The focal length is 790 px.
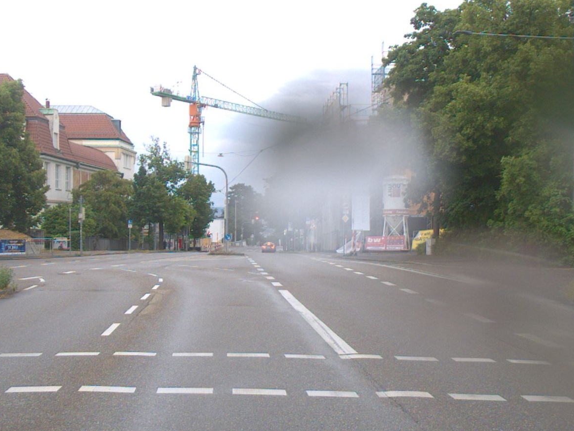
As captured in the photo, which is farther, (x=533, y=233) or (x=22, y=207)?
(x=22, y=207)

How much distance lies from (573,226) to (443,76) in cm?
1238

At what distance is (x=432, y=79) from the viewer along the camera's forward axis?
43078 mm

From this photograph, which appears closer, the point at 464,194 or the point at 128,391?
the point at 128,391

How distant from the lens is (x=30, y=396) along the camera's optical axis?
23.2 feet

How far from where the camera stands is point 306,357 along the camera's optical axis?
9517 mm

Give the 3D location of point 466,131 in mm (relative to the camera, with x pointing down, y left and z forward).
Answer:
(-3804, -8517, 38406)

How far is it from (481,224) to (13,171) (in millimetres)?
33797

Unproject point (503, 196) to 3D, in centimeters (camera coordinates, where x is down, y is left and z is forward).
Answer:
(-86, -1028, 3826)

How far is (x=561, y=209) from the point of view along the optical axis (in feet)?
115

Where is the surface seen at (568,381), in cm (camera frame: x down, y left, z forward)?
(165, -294, 845)

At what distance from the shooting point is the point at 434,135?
1593 inches

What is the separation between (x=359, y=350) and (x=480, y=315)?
5.85m

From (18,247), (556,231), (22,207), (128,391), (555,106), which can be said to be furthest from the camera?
(22,207)

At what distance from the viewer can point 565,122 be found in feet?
124

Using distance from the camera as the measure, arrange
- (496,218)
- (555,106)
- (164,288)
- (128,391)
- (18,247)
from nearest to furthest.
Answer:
(128,391) < (164,288) < (555,106) < (496,218) < (18,247)

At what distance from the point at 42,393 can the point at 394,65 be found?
1623 inches

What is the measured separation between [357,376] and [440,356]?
1.85 metres

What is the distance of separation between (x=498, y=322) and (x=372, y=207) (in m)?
63.1

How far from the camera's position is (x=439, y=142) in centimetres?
3889

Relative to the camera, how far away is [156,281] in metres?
23.1

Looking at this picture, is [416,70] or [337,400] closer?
[337,400]

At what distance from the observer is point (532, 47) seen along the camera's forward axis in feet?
123
